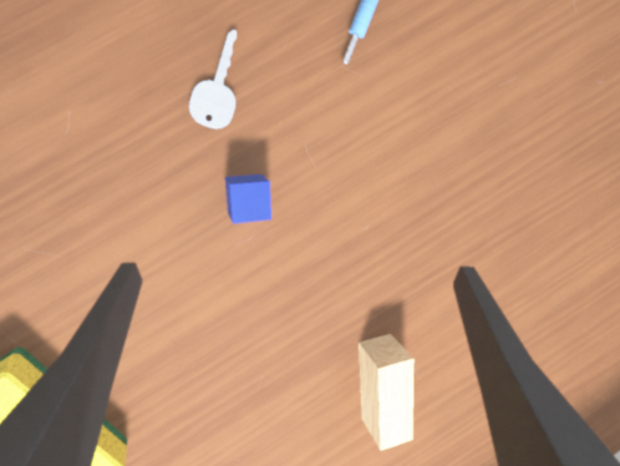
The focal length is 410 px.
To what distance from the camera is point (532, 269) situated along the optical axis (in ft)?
1.203

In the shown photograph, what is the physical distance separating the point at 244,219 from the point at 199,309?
79 millimetres

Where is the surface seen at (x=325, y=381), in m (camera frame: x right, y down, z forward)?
(0.013, 0.122, 0.334)

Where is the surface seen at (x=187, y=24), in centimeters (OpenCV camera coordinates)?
(-6.7, -11.4, 22.4)

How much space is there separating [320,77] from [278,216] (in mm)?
92

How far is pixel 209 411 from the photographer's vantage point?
308 millimetres

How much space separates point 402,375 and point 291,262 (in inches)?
4.80

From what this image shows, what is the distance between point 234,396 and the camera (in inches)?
12.22

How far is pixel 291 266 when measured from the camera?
0.291 m

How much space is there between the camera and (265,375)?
1.028ft

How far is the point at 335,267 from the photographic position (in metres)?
0.302

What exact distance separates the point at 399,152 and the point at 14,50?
0.756ft

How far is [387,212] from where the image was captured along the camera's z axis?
302 mm

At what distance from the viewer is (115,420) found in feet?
0.935
